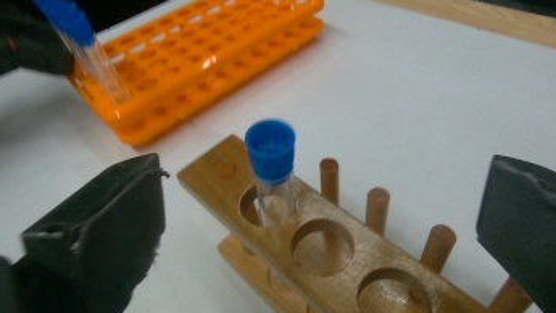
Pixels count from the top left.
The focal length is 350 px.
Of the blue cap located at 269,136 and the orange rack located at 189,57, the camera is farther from the orange rack.
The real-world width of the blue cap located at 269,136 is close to 1.4cm.
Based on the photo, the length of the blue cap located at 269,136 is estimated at 2.1cm.
